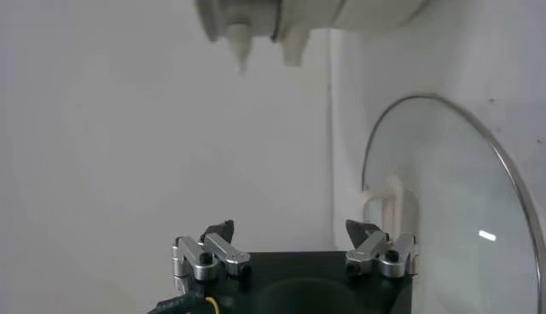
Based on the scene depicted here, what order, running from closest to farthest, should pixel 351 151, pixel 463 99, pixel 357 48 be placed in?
pixel 463 99 < pixel 357 48 < pixel 351 151

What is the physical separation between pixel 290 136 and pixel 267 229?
22.7 centimetres

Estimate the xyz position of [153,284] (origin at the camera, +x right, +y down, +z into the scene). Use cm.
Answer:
(-29.3, 30.0, 66.9)

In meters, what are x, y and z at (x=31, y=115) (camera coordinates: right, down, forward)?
(-0.497, -0.090, 0.565)

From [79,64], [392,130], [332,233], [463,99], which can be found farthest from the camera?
[332,233]

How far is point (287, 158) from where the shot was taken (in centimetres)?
64.0

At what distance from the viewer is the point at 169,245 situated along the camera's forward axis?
65.4cm

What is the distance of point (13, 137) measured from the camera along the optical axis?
0.570 metres

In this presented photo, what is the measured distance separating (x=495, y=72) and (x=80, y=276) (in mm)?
831

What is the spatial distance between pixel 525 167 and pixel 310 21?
21.1 cm

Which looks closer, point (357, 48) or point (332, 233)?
point (357, 48)

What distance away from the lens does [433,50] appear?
272 mm

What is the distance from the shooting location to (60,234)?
0.622m

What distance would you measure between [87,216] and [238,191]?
1.117ft

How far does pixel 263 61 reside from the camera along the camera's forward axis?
59.5 cm

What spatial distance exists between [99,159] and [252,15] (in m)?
0.513

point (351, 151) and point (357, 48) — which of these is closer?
point (357, 48)

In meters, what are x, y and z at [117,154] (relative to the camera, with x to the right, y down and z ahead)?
(-0.342, -0.012, 0.600)

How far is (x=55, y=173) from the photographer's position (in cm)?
59.4

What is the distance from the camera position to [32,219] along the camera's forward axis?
2.000 ft

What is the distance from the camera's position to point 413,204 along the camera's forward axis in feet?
1.063

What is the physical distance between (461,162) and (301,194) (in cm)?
43.3

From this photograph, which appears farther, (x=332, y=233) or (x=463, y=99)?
(x=332, y=233)
